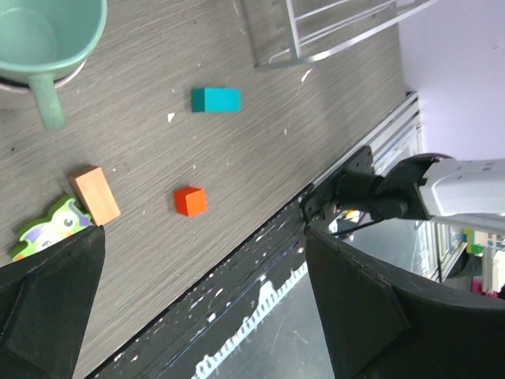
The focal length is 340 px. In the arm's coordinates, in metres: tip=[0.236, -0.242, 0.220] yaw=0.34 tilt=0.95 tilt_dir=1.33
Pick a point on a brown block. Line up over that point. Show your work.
Brown block: at (87, 181)
Going straight down, the gripper lands at: (74, 189)
Gap right in the picture ≈ 0.009 m
Gap up in the picture ≈ 0.007 m
Picture right, in the arm's axes = (cos(yaw), sin(yaw)) = (cos(0.34), sin(0.34)) = (0.943, 0.333)
Picture up, in the arm's axes = (-sin(yaw), cos(yaw)) = (-0.333, 0.943)
Move = gap right * picture right + gap up * picture up = 0.009 * (0.943, 0.333) + 0.007 * (-0.333, 0.943) = (0.006, 0.010) m
Target = tip + move = (0.236, -0.242) + (0.006, 0.010) = (0.242, -0.232) m
Length of the move = sqrt(0.006^2 + 0.010^2) = 0.012 m
Lined up before moving (within 0.02 m)? 0.012 < 0.02, so yes
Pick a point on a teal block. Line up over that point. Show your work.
Teal block: at (213, 100)
Going straight down, the gripper lands at: (74, 189)
Gap right in the picture ≈ 0.143 m
Gap up in the picture ≈ 0.087 m
Picture right, in the arm's axes = (cos(yaw), sin(yaw)) = (cos(0.34), sin(0.34)) = (0.943, 0.333)
Picture up, in the arm's axes = (-sin(yaw), cos(yaw)) = (-0.333, 0.943)
Move = gap right * picture right + gap up * picture up = 0.143 * (0.943, 0.333) + 0.087 * (-0.333, 0.943) = (0.106, 0.130) m
Target = tip + move = (0.236, -0.242) + (0.106, 0.130) = (0.342, -0.112) m
Length of the move = sqrt(0.106^2 + 0.130^2) = 0.168 m
Lined up before moving (within 0.02 m)? 0.168 >= 0.02, so no
